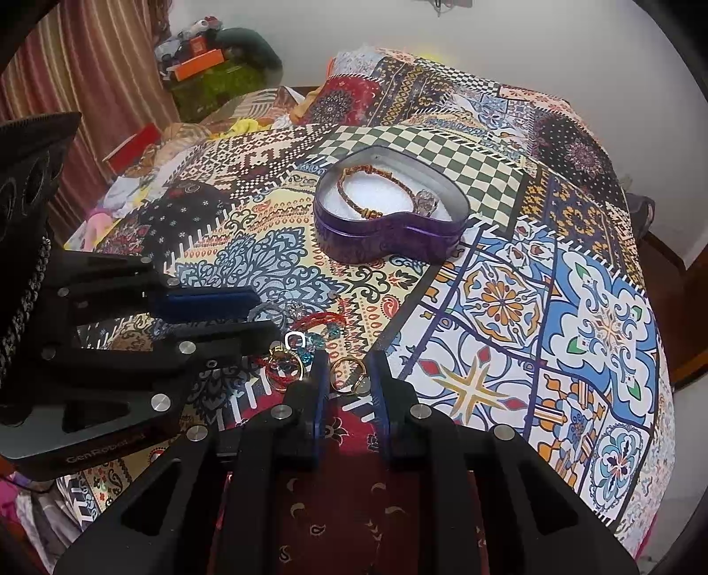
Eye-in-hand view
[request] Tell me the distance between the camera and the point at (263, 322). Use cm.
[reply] 13.0
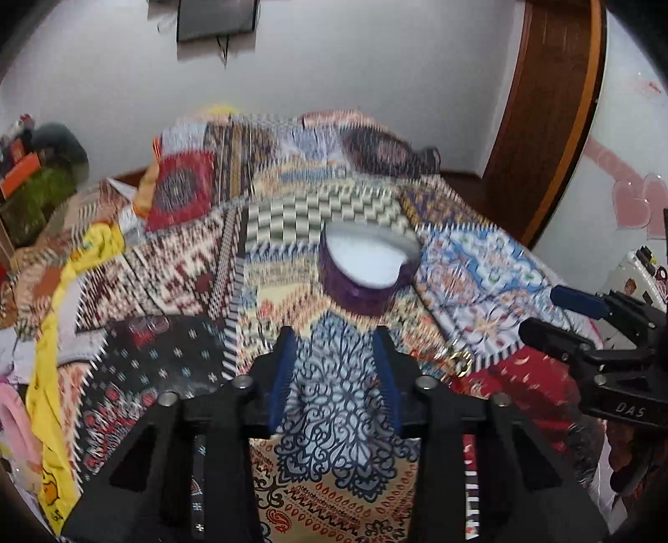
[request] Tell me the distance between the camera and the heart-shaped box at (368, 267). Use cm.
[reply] 21.5
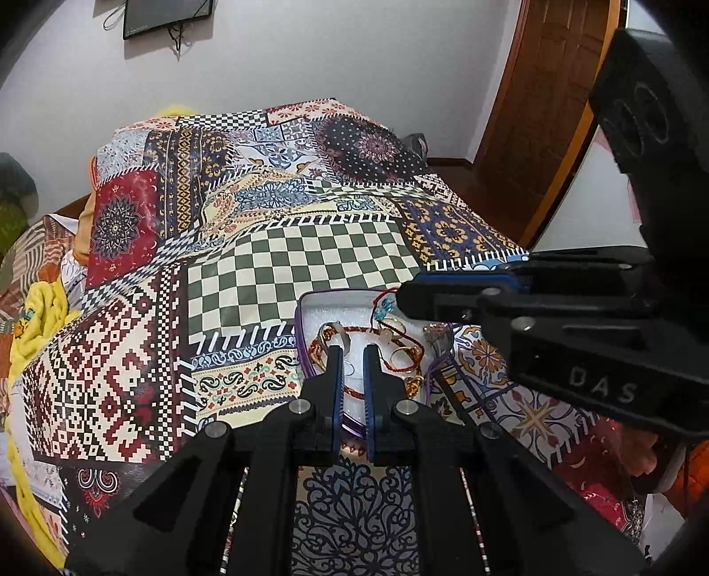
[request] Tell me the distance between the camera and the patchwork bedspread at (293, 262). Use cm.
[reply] 21.8
